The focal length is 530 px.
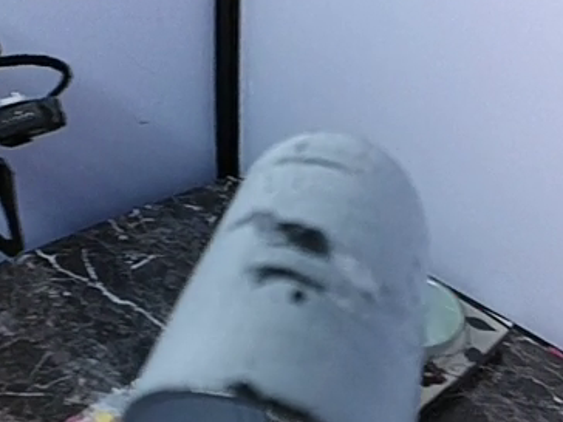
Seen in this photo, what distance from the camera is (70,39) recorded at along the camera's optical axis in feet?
2.168

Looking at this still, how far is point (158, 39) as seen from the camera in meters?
0.758

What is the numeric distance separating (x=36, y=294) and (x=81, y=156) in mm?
234

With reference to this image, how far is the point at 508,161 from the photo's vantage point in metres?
0.552

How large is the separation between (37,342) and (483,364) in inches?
18.63

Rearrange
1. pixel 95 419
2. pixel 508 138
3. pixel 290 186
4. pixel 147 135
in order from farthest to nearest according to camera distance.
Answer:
pixel 147 135, pixel 508 138, pixel 95 419, pixel 290 186

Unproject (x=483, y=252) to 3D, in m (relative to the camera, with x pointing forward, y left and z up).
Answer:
(0.607, -0.243, -0.047)

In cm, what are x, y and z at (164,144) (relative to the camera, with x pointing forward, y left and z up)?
(83.4, 18.6, 10.8)

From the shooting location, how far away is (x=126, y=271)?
24.95 inches

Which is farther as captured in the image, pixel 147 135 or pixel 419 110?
pixel 147 135

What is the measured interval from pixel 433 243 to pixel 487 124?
0.177 metres

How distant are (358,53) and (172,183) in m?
0.383

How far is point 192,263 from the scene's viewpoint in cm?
65.6

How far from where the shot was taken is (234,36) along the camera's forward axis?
2.688ft

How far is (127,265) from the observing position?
2.121 ft

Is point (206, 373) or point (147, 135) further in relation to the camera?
point (147, 135)

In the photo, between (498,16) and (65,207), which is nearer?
(498,16)

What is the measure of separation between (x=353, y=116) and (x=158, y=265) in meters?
0.321

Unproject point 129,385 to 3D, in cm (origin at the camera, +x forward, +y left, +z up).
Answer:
(44.9, 13.9, -15.6)

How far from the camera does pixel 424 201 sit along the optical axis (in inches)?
25.80

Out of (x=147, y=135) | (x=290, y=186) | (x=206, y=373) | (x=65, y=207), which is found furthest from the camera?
(x=147, y=135)

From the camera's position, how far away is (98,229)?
725 millimetres

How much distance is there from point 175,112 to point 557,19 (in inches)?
22.68
